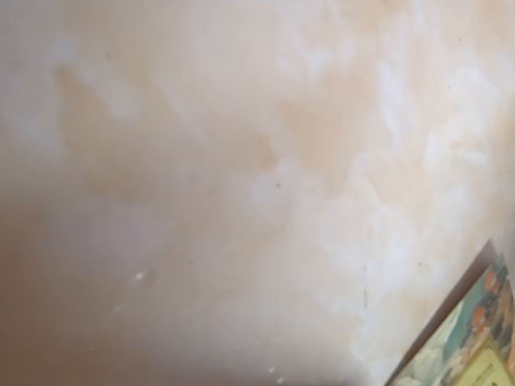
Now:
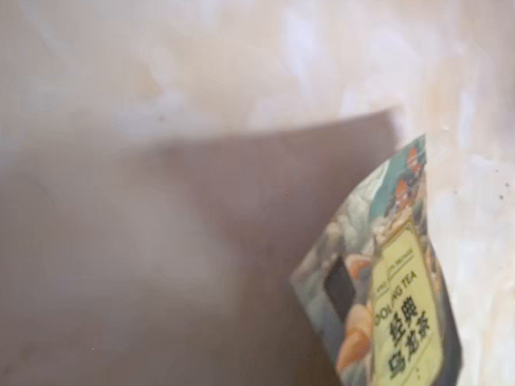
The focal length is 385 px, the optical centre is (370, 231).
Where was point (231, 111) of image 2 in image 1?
[333, 169]
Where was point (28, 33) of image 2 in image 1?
[175, 123]
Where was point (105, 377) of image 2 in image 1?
out of view
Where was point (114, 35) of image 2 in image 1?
[240, 112]
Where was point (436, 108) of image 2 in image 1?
[510, 139]
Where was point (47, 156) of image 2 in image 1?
[190, 232]
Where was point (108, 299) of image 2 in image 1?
[236, 355]
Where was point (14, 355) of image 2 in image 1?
out of view
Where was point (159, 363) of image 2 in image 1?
out of view
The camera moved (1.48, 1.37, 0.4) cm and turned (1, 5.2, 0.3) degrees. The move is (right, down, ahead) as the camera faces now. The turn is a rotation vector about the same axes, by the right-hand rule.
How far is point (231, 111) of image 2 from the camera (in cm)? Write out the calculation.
In image 1: (333, 169)
Lens distortion: small, but non-square pixels can throw off triangulation
Depth by eye ≈ 9.0 cm
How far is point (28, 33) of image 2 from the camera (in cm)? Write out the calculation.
In image 1: (175, 123)
Lens distortion: small, but non-square pixels can throw off triangulation
Depth by eye ≈ 6.5 cm
